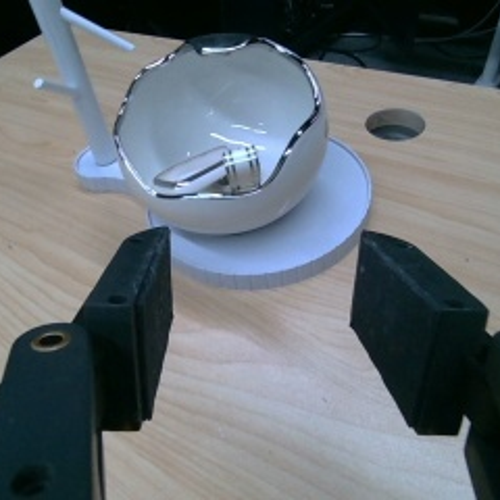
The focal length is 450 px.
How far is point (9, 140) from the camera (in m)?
0.476
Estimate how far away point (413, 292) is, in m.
0.078
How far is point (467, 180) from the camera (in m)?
0.338
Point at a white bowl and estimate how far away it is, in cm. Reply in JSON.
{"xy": [228, 94], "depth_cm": 33.1}
